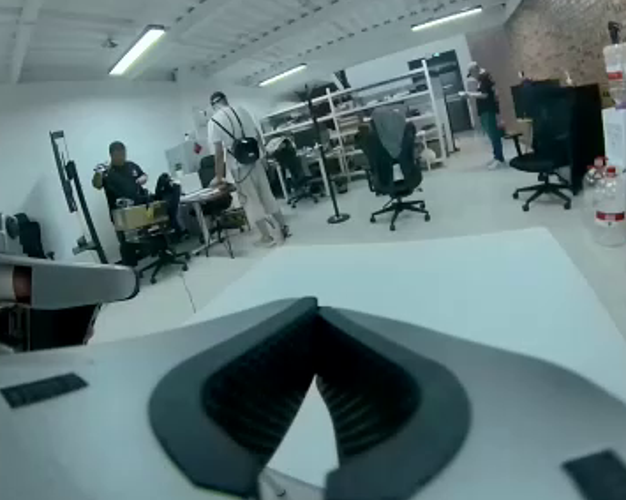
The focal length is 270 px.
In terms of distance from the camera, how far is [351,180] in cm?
492.7

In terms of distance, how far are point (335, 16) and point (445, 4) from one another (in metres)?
1.962

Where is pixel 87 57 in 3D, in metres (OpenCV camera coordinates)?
(-2.985, -2.208, 2.171)

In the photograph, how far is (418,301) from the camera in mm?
484

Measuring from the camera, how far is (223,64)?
11.743 ft

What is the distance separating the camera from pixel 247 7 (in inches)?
86.46

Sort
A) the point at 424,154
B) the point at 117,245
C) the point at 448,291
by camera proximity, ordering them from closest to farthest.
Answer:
the point at 448,291
the point at 117,245
the point at 424,154

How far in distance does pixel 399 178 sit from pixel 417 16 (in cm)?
326.6

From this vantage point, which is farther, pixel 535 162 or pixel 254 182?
pixel 254 182

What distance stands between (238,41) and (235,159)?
2.314 meters

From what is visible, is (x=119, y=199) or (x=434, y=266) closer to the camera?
(x=434, y=266)

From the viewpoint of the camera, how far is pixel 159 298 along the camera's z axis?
238.2 centimetres

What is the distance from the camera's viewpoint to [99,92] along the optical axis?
2.628 metres

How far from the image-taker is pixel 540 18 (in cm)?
174.8

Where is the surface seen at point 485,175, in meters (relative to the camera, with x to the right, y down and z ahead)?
(2.324, -0.875, 3.079)

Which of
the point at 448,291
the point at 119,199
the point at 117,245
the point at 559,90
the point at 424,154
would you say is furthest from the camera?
the point at 424,154

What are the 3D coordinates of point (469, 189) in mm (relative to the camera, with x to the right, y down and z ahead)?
(1852, -624, 2802)

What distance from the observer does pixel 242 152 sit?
2363 millimetres

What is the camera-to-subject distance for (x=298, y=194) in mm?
4489

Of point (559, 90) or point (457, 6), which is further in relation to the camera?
point (457, 6)

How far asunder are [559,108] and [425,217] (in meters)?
1.624

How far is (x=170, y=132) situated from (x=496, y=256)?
4401 mm

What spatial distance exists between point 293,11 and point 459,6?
8.973 feet
